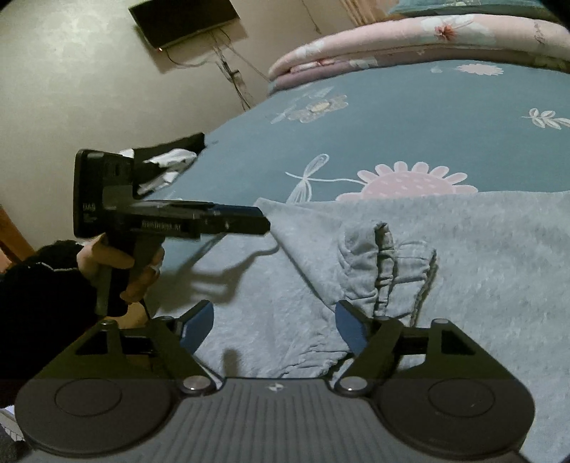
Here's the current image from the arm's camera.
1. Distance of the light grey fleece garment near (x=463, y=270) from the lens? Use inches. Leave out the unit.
5
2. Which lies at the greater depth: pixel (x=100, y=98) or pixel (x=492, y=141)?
pixel (x=100, y=98)
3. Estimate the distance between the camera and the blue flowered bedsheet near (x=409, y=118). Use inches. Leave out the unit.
14
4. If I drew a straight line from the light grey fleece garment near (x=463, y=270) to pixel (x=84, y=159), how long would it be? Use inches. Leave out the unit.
13
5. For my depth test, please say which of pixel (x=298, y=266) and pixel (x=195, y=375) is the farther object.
pixel (x=298, y=266)
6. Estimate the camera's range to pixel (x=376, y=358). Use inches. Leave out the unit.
3
